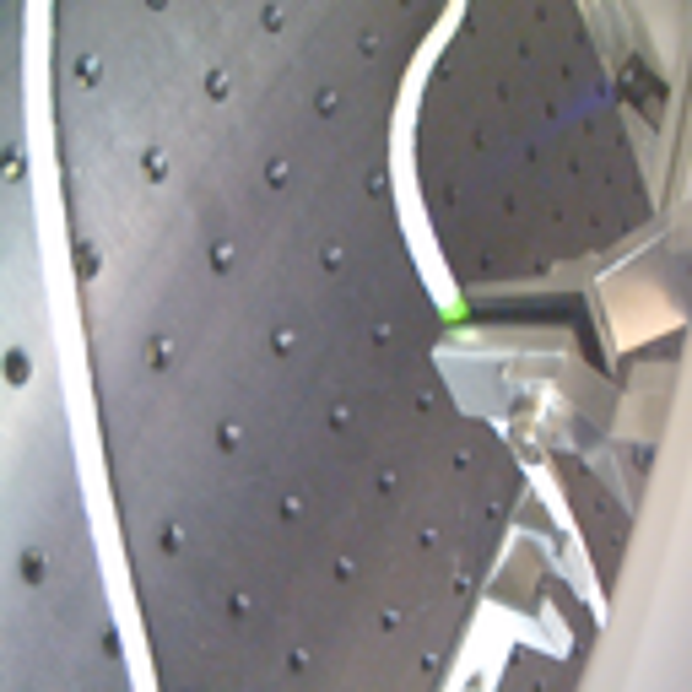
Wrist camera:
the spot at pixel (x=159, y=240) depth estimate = 130 millimetres
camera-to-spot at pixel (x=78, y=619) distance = 117 millimetres
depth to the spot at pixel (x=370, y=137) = 170 millimetres
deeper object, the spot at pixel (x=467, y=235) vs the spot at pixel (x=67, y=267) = the spot at pixel (x=467, y=235)
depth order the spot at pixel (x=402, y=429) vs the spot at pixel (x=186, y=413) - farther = the spot at pixel (x=402, y=429)
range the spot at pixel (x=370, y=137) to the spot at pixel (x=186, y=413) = 84 millimetres
